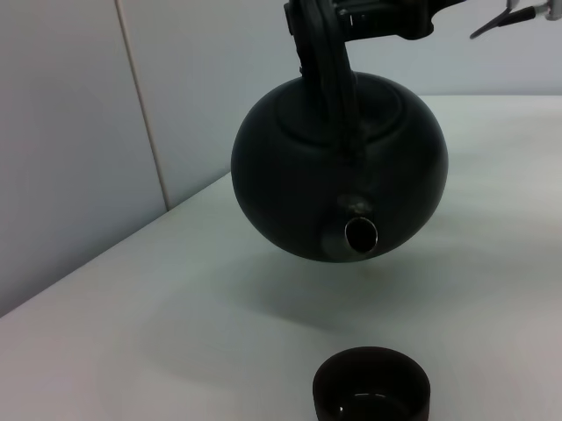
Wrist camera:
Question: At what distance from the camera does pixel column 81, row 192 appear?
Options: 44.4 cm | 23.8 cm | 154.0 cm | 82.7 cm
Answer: 44.4 cm

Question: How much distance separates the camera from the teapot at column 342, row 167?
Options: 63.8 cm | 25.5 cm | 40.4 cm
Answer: 25.5 cm

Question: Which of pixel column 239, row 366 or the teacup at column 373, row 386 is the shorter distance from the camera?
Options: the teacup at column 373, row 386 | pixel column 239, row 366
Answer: the teacup at column 373, row 386

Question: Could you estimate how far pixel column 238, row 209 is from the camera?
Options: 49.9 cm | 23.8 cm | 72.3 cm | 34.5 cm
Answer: 49.9 cm

